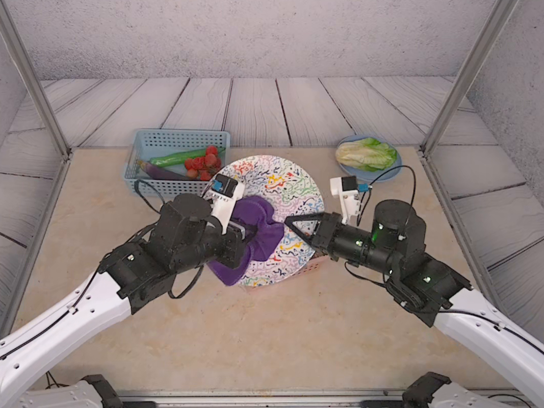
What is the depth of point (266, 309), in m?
0.90
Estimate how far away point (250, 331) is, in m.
0.87
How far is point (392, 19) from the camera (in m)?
0.96
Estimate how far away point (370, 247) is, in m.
0.60
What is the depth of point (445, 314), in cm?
50.9
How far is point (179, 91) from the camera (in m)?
1.11
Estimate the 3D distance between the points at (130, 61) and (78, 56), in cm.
13.8
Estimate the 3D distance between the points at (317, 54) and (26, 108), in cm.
81.3
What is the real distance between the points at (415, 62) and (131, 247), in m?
0.91
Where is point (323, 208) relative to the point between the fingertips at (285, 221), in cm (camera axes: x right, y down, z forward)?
6.6, -2.4, -1.6
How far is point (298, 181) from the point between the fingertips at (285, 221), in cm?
8.1
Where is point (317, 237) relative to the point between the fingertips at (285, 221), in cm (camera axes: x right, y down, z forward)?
3.9, 1.7, -8.2
